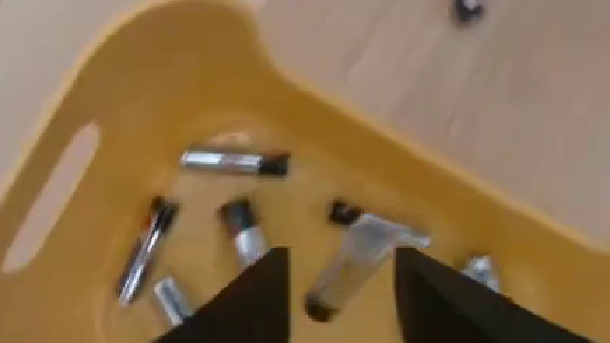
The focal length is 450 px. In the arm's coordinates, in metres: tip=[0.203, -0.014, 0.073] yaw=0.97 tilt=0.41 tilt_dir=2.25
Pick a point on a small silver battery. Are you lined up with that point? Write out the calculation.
Small silver battery: at (217, 160)
Going straight down, the gripper lands at: (301, 244)
Offset right in the picture ≈ -0.035 m
Offset up in the picture ≈ 0.035 m
Picture right, in the arm's axes = (cos(yaw), sin(yaw)) = (cos(0.97), sin(0.97)) = (0.565, 0.825)
Picture up, in the arm's axes = (-sin(yaw), cos(yaw)) = (-0.825, 0.565)
Move = offset right × picture right + offset up × picture up = -0.035 × (0.565, 0.825) + 0.035 × (-0.825, 0.565) = (-0.049, -0.009) m
Goal = tip + move = (0.203, -0.014) + (-0.049, -0.009) = (0.154, -0.023) m
Length of the move = √((-0.049)² + (-0.009)²) = 0.050 m
Lined up (within 0.02 m)? 0.050 ≥ 0.02, so no
